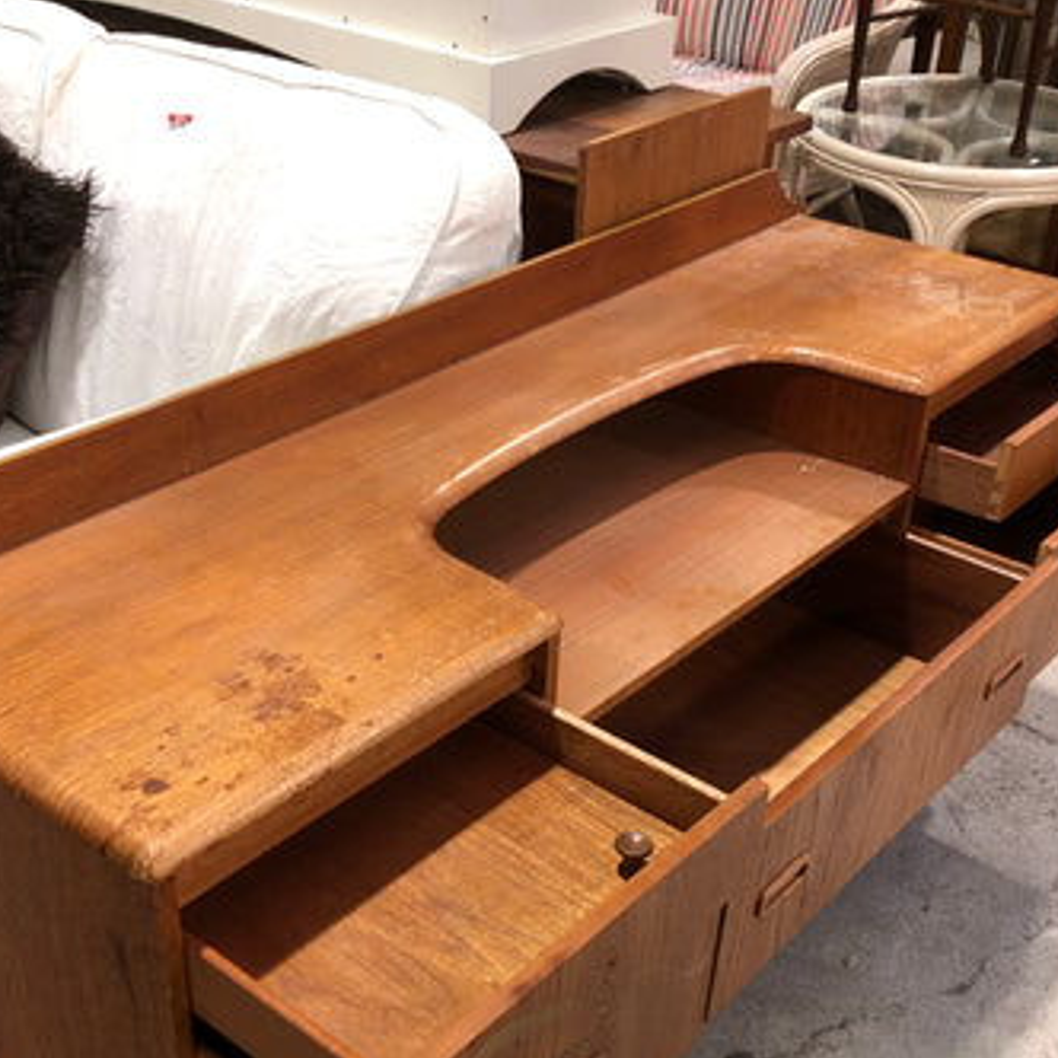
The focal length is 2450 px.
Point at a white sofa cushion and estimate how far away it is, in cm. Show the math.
Location: (250, 215)
Opposite edges: (65, 278), (498, 144)
Size in pixels = sqrt((498 - 65)^2 + (278 - 144)^2) = 453 px
Real size ≈ 54.1 cm
Depth = focal length * real size / size in pixels = 2450 * 54.1 / 453 = 292.6 cm
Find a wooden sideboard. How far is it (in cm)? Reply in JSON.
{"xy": [466, 712], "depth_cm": 229.0}
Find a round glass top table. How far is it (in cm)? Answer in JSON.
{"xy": [973, 154], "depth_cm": 398.1}
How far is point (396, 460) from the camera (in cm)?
258.5
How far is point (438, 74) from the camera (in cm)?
307.8
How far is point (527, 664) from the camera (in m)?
2.35
